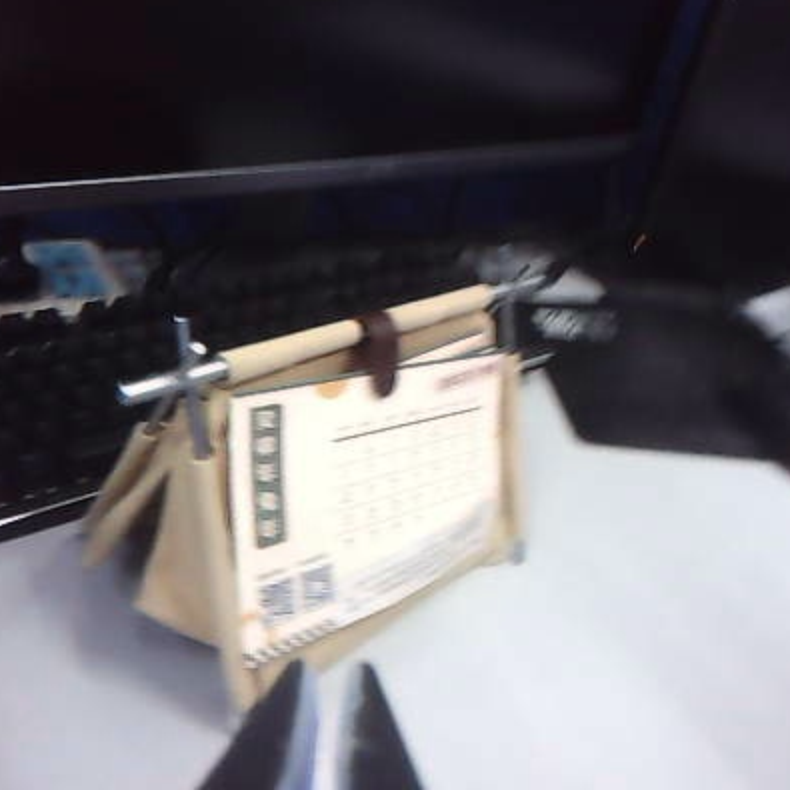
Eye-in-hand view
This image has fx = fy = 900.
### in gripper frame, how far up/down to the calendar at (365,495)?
0.191 m down.

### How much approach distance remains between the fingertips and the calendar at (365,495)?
0.253 m.

